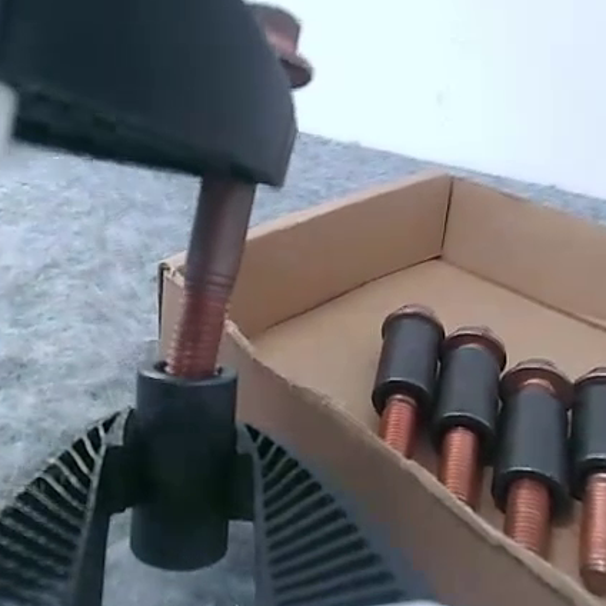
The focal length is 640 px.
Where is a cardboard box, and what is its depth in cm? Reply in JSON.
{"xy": [570, 289], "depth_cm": 25.2}
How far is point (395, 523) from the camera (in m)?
0.14
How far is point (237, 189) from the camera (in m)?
0.10
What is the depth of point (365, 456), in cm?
14.1
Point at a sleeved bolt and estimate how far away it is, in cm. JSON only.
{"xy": [412, 330], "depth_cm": 21.2}
